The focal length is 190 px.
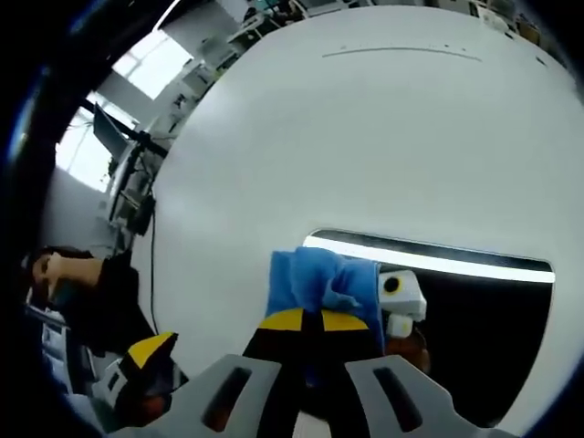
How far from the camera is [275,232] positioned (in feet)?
0.57

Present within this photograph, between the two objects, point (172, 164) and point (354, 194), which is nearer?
point (354, 194)

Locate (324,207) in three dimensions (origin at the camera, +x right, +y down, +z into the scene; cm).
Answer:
(1.7, -1.3, 16.0)

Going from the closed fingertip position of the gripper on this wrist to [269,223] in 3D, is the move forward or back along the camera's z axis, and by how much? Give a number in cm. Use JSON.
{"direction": "forward", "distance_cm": 5.2}

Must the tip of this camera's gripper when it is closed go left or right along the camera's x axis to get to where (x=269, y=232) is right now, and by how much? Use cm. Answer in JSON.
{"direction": "left", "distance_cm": 4.4}

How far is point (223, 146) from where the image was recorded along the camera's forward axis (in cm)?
27.3

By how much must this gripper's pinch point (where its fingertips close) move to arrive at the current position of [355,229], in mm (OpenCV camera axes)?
(27, -51, 15)

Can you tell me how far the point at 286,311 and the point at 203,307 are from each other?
14.6cm

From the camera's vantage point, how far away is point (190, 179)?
29.3 cm

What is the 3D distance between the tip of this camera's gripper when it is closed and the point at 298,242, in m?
0.05

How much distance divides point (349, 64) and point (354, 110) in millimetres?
129

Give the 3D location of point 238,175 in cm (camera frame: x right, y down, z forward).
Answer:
(-8.2, -6.0, 22.5)

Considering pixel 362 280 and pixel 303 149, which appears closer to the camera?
pixel 362 280

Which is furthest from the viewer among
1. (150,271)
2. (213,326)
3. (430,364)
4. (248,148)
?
(150,271)

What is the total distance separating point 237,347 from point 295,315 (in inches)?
4.41

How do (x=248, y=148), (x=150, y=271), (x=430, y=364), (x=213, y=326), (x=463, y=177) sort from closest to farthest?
(x=430, y=364)
(x=463, y=177)
(x=213, y=326)
(x=248, y=148)
(x=150, y=271)

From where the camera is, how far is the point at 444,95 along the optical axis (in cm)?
13.6

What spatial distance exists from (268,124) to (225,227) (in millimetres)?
149

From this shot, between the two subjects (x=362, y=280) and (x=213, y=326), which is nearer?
(x=362, y=280)

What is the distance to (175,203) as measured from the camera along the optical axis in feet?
0.97

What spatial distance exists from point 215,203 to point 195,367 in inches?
8.85

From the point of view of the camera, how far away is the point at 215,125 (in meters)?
0.32

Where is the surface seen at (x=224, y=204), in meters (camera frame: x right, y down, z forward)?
(-0.097, -0.023, 0.220)

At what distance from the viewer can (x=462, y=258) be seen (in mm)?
96

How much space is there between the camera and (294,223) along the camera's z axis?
6.61 inches

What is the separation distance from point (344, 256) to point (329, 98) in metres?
0.19

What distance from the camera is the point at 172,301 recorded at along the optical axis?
0.22 m
